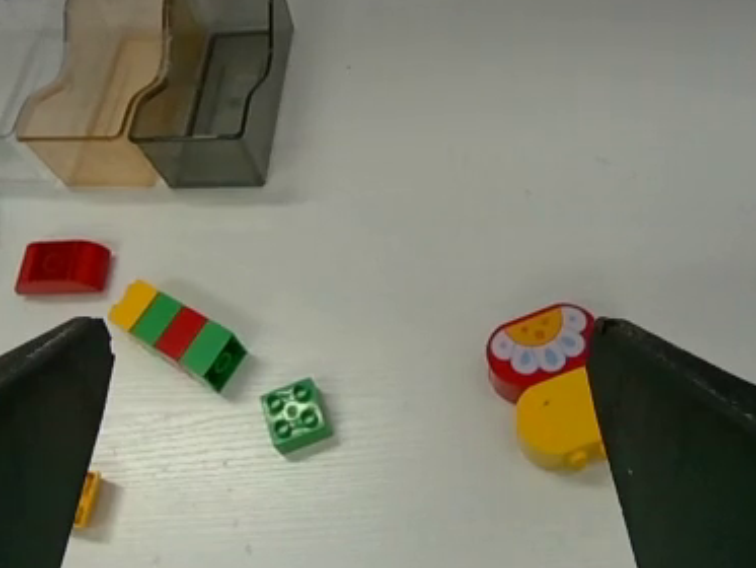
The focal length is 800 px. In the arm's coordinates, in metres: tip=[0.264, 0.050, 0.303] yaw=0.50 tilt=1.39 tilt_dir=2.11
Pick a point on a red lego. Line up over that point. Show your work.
Red lego: pixel (55, 266)
Spot straight below the gripper: (460, 566)
Error right in the picture ≈ -0.254 m
Error up in the picture ≈ 0.188 m
Picture right, in the arm's axes = (cos(yaw), sin(yaw)) = (cos(0.50), sin(0.50)) = (0.878, 0.479)
Picture up, in the arm's axes = (-sin(yaw), cos(yaw)) = (-0.479, 0.878)
Move = error right * picture right + error up * picture up = -0.254 * (0.878, 0.479) + 0.188 * (-0.479, 0.878) = (-0.313, 0.043) m
New position = tip + move = (0.264, 0.050) + (-0.313, 0.043) = (-0.049, 0.093) m
Distance to move = sqrt((-0.313)^2 + 0.043^2) = 0.316 m
Lined up already (within 0.02 m)? 0.316 >= 0.02, so no
